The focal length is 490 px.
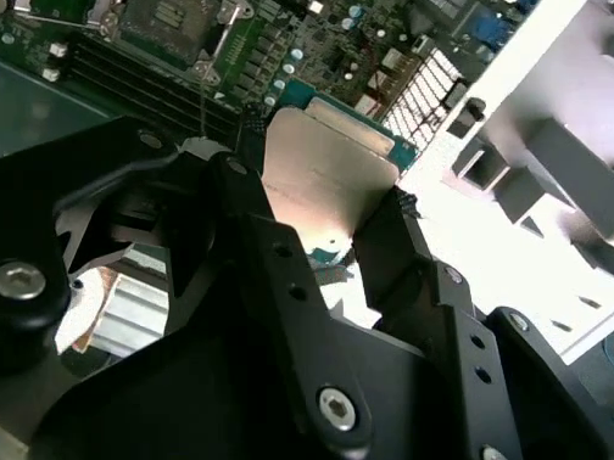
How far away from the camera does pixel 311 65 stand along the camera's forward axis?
0.351 metres

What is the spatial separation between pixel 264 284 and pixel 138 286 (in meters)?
0.462

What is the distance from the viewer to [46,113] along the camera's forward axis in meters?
0.327

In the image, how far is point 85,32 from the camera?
334 mm

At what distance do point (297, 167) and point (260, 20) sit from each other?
0.229 meters

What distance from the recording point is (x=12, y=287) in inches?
2.37

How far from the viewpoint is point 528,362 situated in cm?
10.4

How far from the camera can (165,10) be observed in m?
0.326

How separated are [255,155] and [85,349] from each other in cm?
50.5

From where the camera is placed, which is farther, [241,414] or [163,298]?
[163,298]

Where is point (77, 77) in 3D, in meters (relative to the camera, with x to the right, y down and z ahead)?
(-0.173, -0.115, 0.350)

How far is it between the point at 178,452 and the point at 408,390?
41 millimetres

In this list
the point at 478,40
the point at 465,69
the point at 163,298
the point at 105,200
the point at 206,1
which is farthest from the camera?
the point at 163,298

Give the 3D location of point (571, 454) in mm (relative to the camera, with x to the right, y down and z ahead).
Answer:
(47, 40, 89)

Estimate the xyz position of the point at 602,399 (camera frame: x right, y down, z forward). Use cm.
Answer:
(112.3, 64.6, 190.8)

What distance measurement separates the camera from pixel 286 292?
0.252 feet

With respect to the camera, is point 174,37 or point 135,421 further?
point 174,37

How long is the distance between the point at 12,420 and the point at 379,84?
1.068ft

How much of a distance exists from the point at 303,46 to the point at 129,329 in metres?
0.370

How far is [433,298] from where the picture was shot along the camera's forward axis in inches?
4.31

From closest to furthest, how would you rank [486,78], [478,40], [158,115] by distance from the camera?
[486,78] < [478,40] < [158,115]

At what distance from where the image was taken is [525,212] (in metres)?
0.398

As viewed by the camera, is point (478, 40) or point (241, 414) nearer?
point (241, 414)
